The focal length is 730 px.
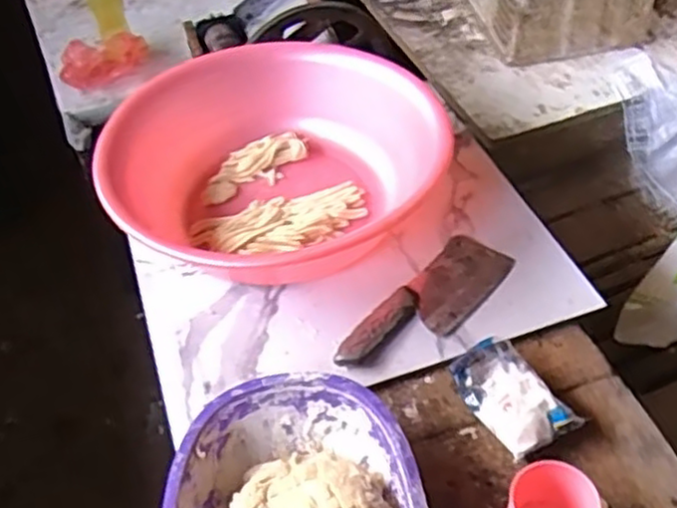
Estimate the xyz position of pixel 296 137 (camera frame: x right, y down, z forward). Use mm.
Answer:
(-59, -161, 1019)

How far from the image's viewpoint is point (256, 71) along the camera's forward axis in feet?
3.300

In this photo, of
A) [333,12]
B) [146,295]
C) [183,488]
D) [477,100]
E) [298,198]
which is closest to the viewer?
[183,488]

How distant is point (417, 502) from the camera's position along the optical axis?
0.621m

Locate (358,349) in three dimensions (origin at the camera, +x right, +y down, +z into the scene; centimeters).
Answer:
(2.2, 10.1, 77.5)

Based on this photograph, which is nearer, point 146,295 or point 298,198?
point 146,295

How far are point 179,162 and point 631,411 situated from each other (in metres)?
0.641

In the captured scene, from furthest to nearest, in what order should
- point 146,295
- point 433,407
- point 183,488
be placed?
point 146,295, point 433,407, point 183,488

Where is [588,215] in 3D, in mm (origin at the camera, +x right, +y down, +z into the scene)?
(505, -77, 1460)

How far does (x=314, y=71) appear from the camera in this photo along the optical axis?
100.2 centimetres

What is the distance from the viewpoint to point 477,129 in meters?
1.419

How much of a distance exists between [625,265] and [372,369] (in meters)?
0.816

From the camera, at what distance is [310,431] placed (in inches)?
28.45

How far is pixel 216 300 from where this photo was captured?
852 millimetres

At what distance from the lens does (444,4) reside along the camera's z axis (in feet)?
5.692

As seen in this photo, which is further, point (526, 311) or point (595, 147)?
point (595, 147)

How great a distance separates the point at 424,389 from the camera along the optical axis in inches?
30.23

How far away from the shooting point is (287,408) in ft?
2.354

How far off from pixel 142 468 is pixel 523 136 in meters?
1.105

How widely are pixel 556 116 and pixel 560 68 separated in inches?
6.29

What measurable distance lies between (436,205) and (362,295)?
0.189 metres

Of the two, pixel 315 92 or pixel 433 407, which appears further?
pixel 315 92

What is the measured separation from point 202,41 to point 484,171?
56.2 centimetres
